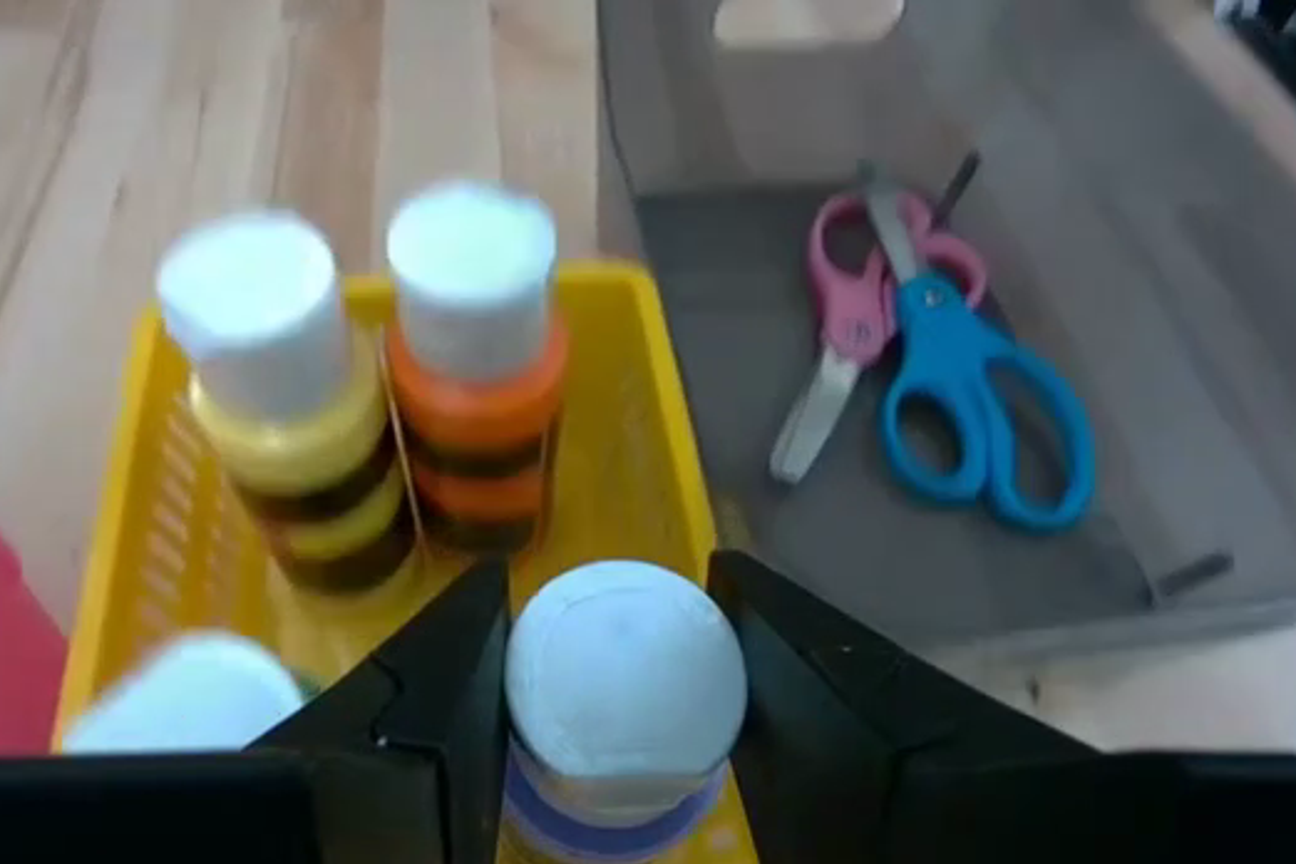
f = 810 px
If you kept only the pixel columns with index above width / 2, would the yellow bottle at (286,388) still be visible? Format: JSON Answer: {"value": "no"}
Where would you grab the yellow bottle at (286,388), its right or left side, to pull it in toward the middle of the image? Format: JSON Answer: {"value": "right"}
